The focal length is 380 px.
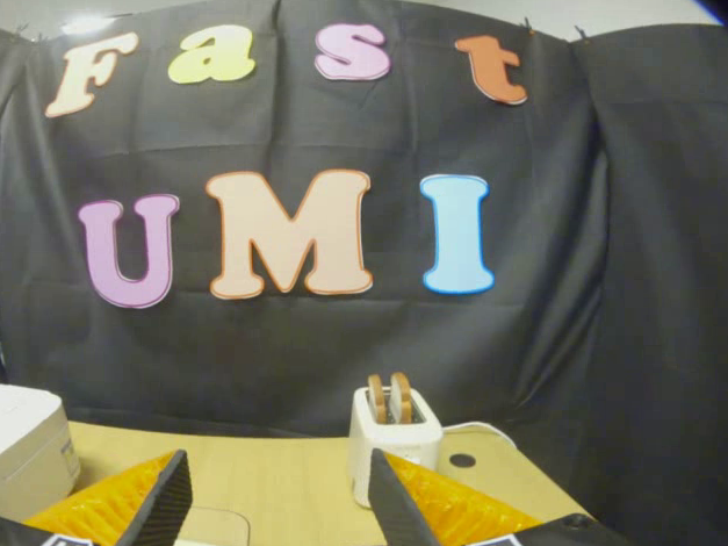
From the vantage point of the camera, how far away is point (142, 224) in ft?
2.336

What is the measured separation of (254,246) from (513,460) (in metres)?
0.732

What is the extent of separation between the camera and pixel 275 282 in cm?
76.2

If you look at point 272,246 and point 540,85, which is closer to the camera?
point 272,246

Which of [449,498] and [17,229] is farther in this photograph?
[17,229]

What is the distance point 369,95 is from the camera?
797 mm

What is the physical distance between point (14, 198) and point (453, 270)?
1.087m

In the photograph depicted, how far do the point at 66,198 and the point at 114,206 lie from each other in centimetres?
13.9

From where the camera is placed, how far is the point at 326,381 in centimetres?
77.8

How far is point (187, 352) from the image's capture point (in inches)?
29.13

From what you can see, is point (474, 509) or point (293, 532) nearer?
point (474, 509)

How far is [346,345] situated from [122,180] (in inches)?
26.33

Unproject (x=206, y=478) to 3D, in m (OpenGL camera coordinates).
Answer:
(-0.254, -0.395, -0.493)

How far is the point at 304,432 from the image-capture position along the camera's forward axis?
2.538 ft

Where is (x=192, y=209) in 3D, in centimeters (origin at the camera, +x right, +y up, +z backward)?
(-36.5, 16.5, -73.1)

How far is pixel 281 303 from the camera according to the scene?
2.510 ft

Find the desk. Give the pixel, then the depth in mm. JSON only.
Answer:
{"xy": [290, 485], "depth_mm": 511}

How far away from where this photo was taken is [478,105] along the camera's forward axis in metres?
0.832
